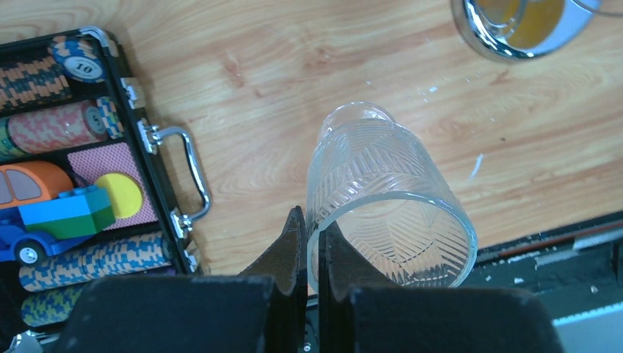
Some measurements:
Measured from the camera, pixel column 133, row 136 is 11.8 inches away.
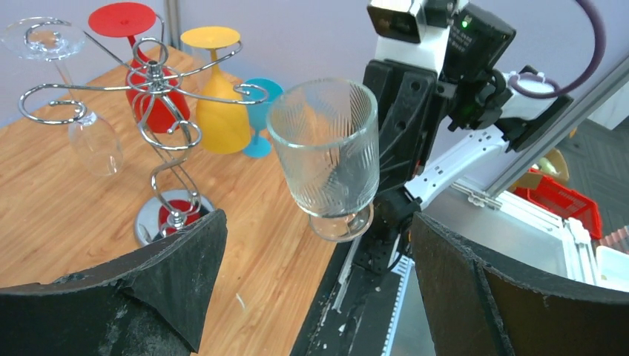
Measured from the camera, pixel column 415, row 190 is 23.0 inches away.
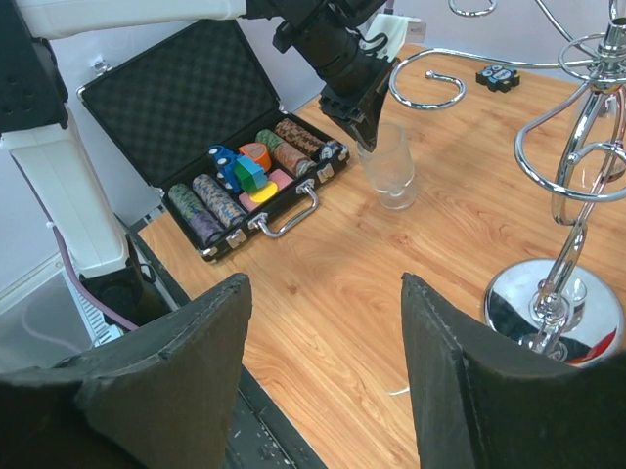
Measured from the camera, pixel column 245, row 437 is 19.3 inches away.
